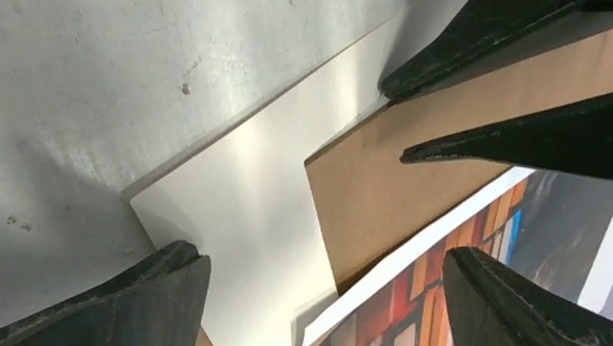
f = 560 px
Input: What distance separates the spot at 245,162 from the camera, in cm?
Output: 15.6 cm
Input: What's the camera's distance to the spot at 326,138, in cm?
Output: 17.6 cm
Input: closest to cam between the spot at 107,230 and the spot at 361,113?
Output: the spot at 107,230
Input: Can you tell how far the spot at 151,241 is from the camera, in cm?
Output: 14.6 cm
Input: Measure how far the spot at 10,302 and the spot at 245,162 are from each other. Report lengths in cm.
Output: 6.6 cm
Input: What's the length of the vector from the spot at 326,138 to the spot at 151,241, in cm?
Output: 6.2 cm
Input: depth from camera for the spot at 425,4
Report lengths in cm.
Output: 18.2 cm
Input: How far is the spot at 10,302 from where the picture was taken, in cm?
Output: 12.6 cm
